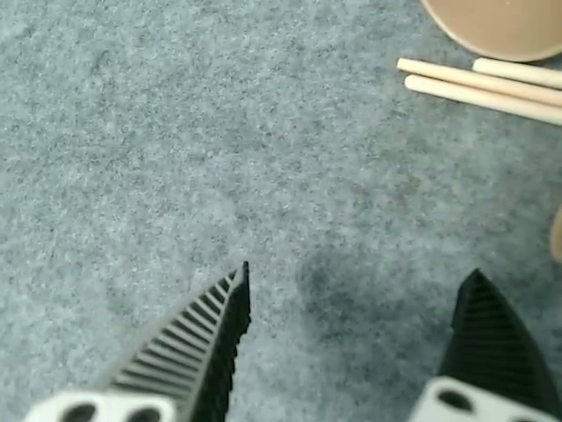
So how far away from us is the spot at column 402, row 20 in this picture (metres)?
About 0.168 metres.

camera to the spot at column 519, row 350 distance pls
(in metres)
About 0.085 metres.

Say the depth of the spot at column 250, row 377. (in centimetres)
About 14.0 centimetres.

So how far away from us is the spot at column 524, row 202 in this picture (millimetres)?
About 133 millimetres.

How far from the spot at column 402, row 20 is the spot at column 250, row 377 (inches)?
About 6.1 inches.

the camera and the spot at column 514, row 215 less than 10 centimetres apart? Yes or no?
No.

